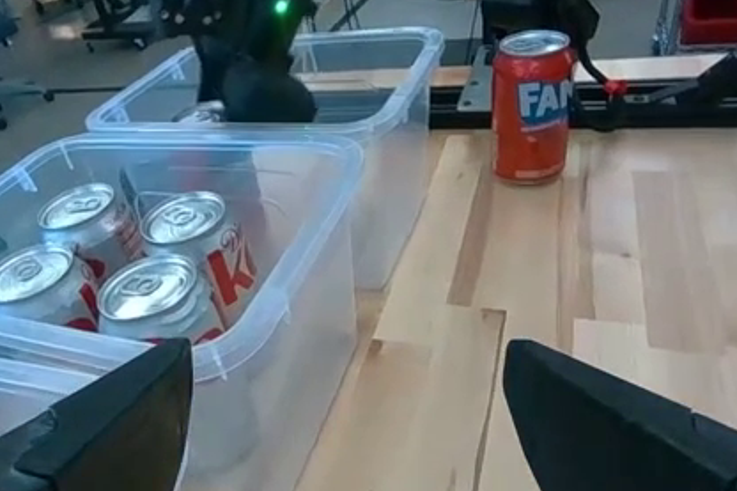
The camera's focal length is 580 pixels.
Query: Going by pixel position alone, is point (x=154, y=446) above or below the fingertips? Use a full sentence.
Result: Point (x=154, y=446) appears below the fingertips in the photo.
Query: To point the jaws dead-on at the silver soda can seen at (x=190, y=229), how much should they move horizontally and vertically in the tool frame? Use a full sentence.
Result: The sideways and vertical offset from the gripper's axis to the silver soda can seen at (x=190, y=229) is 0.076 meters to the left and 0.043 meters down.
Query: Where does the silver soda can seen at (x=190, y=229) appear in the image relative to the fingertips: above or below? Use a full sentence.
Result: The silver soda can seen at (x=190, y=229) appears above the fingertips in the image.
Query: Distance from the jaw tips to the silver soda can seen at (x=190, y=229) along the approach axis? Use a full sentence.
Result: Along where the gripper points, the separation between its tips and the silver soda can seen at (x=190, y=229) is 0.232 meters.
